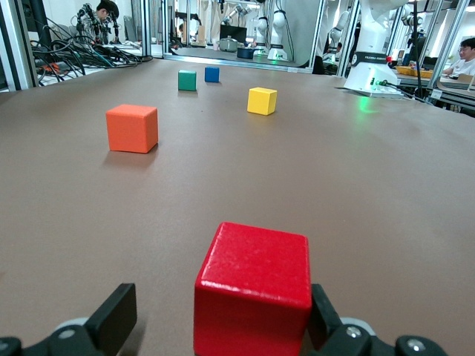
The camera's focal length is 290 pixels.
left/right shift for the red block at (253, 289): Right by 0.6 inches
